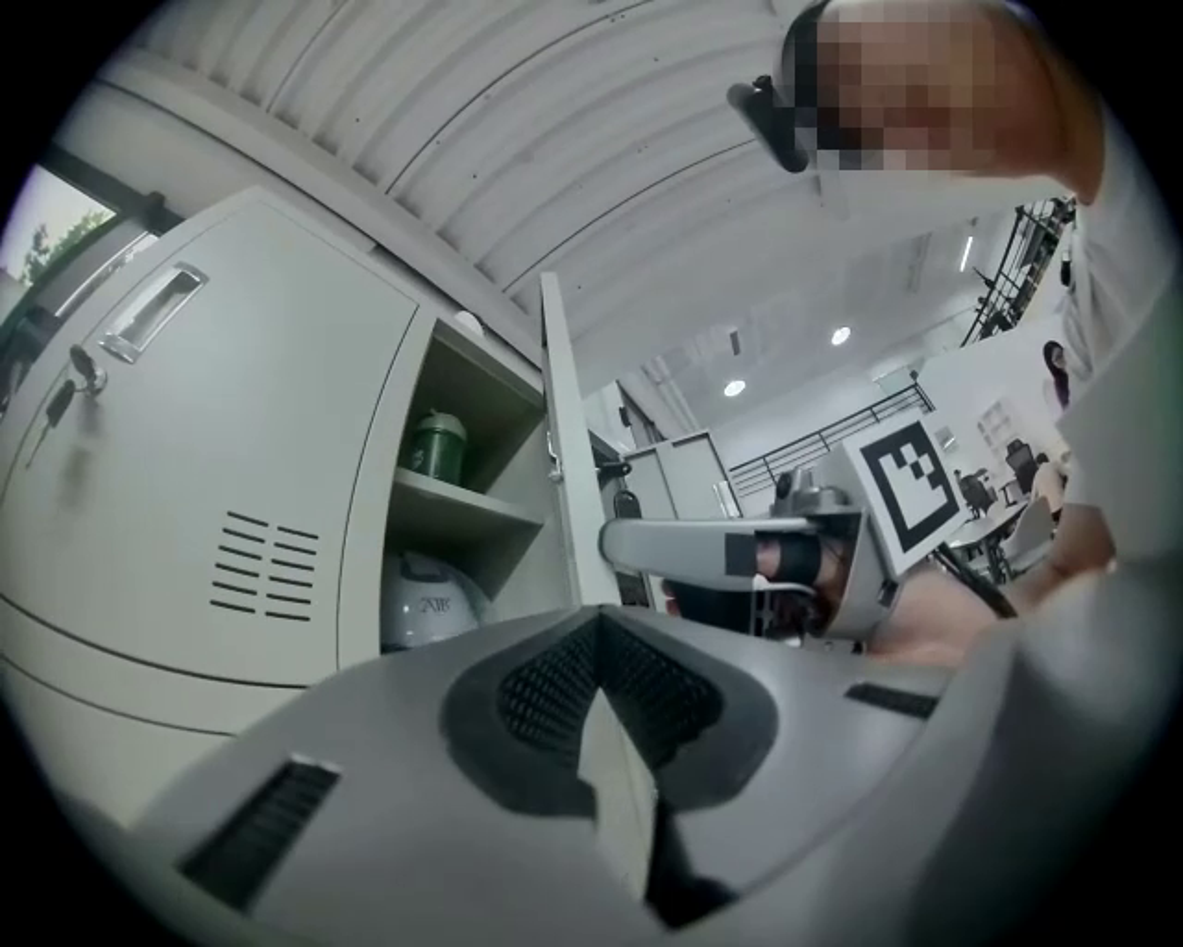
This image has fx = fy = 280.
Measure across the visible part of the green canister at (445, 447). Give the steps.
Actual size ~ 7.7 cm
Opposite edges: (413, 439), (464, 452)
Apparent size = sqrt((464 - 413)**2 + (452 - 439)**2) = 53 px
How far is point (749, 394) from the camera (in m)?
5.41
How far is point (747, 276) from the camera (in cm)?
112.5
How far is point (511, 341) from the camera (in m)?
1.29
